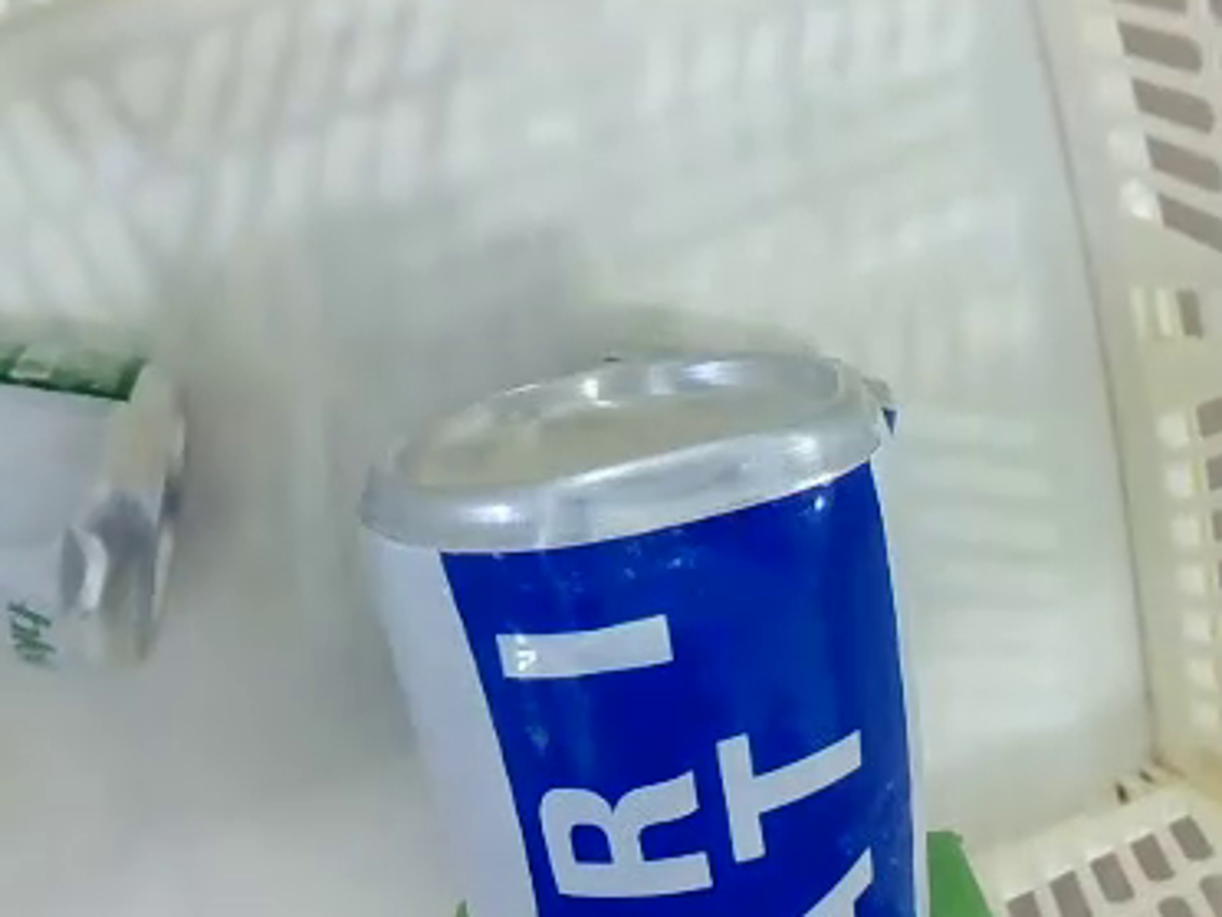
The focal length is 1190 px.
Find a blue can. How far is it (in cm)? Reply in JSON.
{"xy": [678, 777], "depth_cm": 10.0}
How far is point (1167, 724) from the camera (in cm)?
27.7
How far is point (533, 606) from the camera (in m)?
0.098
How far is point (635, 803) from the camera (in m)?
0.101
